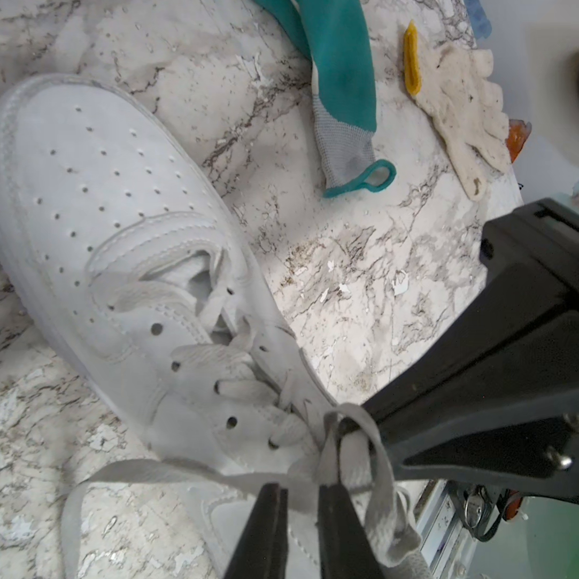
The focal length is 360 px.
Between the cream glove @ [462, 103] and the teal glove @ [338, 54], which has the smaller pixel column number, counting from the image's left edge: the teal glove @ [338, 54] or the cream glove @ [462, 103]?
(1) the cream glove
(2) the teal glove
Answer: 2
Coming at the teal glove @ [338, 54] from the side opposite the cream glove @ [462, 103]: is that the right or left in the camera image?
(1) right
(2) left
Answer: 2
For the cream glove @ [462, 103] and the teal glove @ [338, 54] to be equally far from the camera by moving only the teal glove @ [338, 54], should the teal glove @ [338, 54] go toward the camera or away from the camera?
(1) away from the camera
(2) toward the camera
Answer: 1
If a depth image from this camera shows near things brighter, would the cream glove @ [462, 103] appear darker than the teal glove @ [338, 54]?
(1) no
(2) yes
Answer: 2
